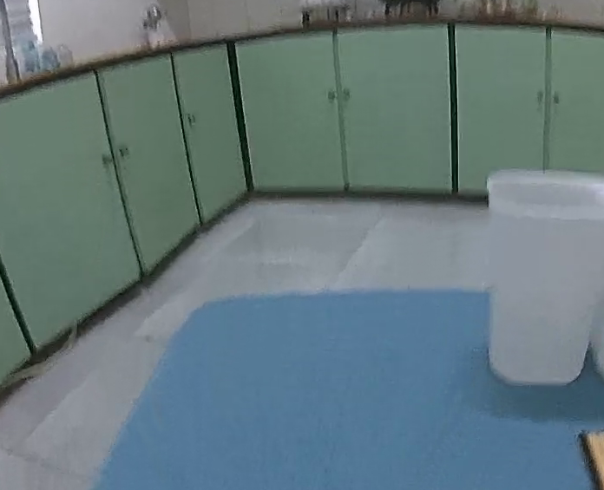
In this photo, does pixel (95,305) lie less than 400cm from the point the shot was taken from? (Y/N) Y
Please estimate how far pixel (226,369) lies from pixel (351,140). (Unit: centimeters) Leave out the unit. 196.1
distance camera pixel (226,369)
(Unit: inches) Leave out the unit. 14.8
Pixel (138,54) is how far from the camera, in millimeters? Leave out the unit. 1703
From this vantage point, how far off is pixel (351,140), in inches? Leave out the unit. 88.3
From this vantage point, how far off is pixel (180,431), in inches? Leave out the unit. 12.5
